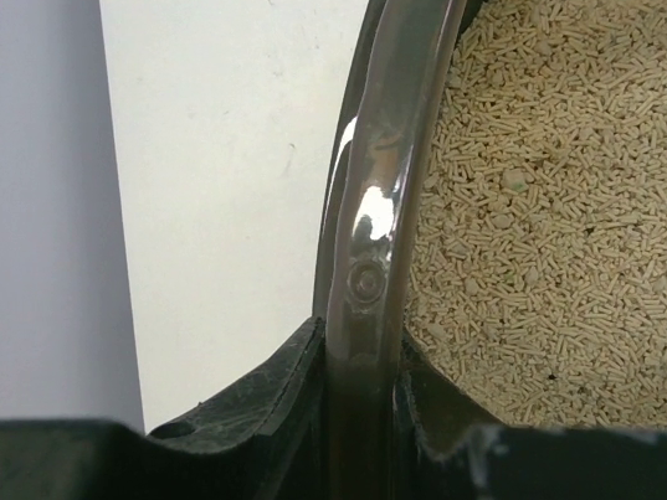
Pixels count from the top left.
the spot at [184, 226] z distance from camera: 43.8 centimetres
the spot at [606, 397] camera distance: 20.0 centimetres
the spot at [558, 11] camera distance: 21.6 centimetres
the spot at [92, 304] depth value: 48.8 centimetres
the spot at [432, 377] range from camera: 9.7 centimetres
the spot at [93, 413] or the spot at [580, 464] farther away: the spot at [93, 413]
